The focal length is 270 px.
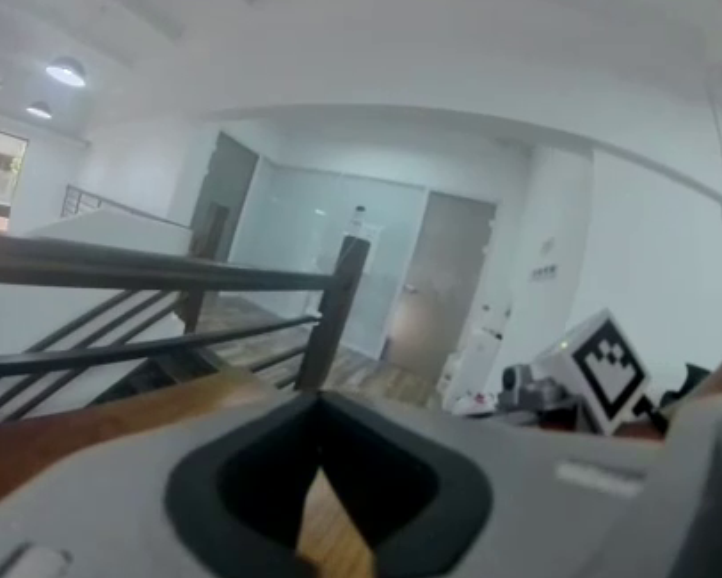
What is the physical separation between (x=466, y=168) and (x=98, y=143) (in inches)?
276.99

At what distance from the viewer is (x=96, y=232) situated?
49.74 inches

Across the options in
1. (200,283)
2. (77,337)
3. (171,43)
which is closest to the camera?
(200,283)

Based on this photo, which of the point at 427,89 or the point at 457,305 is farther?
the point at 457,305

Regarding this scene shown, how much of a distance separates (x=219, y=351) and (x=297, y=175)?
3196 millimetres

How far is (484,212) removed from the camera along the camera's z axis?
354.4 cm

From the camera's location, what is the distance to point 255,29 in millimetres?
1959

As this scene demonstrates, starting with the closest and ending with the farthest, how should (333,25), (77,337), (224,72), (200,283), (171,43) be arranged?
(200,283) < (77,337) < (333,25) < (224,72) < (171,43)

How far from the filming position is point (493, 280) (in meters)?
3.418

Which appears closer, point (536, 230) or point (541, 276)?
point (541, 276)

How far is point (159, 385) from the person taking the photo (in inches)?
65.68

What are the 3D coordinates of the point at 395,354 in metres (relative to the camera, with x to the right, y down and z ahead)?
(0.512, 0.953, 3.923)

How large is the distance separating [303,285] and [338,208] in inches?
122.09

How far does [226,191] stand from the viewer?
11.639ft

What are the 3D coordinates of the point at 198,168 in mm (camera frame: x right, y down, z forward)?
(-2115, -1598, 2883)

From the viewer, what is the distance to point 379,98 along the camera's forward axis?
63.11 inches

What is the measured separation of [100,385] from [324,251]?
130.74 inches

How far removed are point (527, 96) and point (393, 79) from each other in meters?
0.892

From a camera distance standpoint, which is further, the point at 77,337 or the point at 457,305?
the point at 457,305

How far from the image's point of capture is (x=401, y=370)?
12.548ft

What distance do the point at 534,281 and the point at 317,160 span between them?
3489 mm

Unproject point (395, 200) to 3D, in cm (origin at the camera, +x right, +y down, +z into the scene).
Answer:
(53.3, -128.8, 382.1)

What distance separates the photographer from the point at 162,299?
194.6 centimetres
